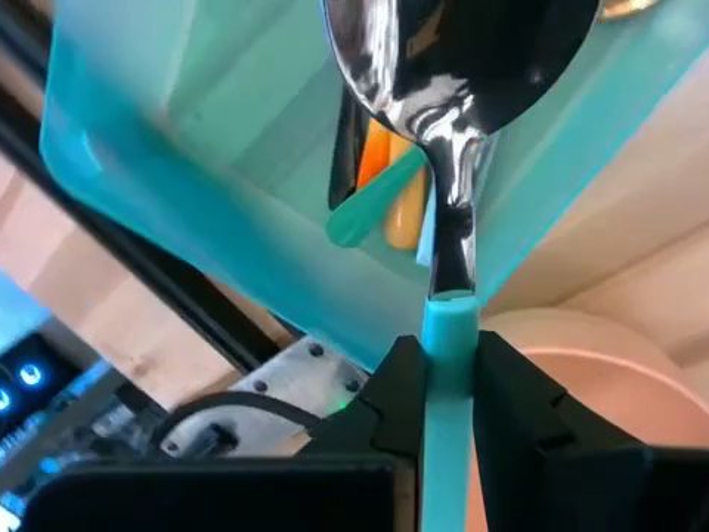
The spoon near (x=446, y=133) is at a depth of 0.09 meters.
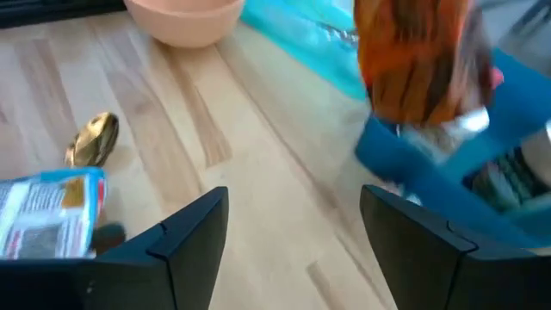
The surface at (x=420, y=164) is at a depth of 0.26 meters.
